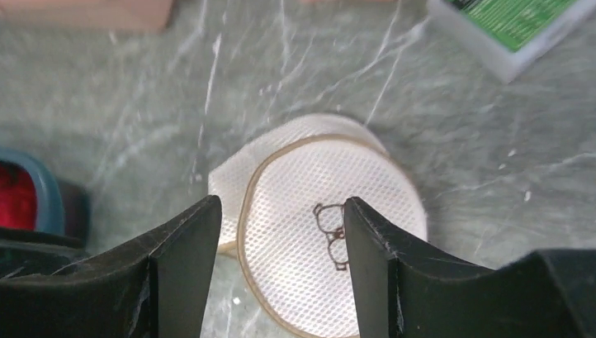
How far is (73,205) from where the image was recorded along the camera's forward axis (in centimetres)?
44.7

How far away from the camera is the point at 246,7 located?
42.8 cm

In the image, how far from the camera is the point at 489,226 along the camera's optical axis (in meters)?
0.308

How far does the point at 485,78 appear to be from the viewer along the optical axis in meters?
0.328

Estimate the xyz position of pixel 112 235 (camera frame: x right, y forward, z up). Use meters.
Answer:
(-0.228, 0.440, -0.081)

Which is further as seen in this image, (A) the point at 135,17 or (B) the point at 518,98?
(A) the point at 135,17

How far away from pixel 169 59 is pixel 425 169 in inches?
13.39

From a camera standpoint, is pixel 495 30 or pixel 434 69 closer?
pixel 495 30

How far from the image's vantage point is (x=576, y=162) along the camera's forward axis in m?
0.295

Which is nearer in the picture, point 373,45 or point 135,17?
point 373,45

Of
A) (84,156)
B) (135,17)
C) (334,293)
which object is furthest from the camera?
(84,156)

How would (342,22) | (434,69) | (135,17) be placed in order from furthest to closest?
(135,17)
(342,22)
(434,69)

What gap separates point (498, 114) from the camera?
319 mm

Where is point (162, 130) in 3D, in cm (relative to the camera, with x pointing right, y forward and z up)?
(-16.8, 44.1, 4.7)

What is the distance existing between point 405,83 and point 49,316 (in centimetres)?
34.9

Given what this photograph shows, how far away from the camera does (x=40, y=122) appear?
518 millimetres

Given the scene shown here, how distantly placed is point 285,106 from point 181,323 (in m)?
0.312

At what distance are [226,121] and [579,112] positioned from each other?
0.340 meters

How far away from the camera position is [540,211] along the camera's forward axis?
0.298 m

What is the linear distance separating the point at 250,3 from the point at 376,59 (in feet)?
0.574

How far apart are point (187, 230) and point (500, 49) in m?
0.293

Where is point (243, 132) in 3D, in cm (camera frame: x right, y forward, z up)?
(-6.1, 40.2, 4.1)

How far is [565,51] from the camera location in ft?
1.015
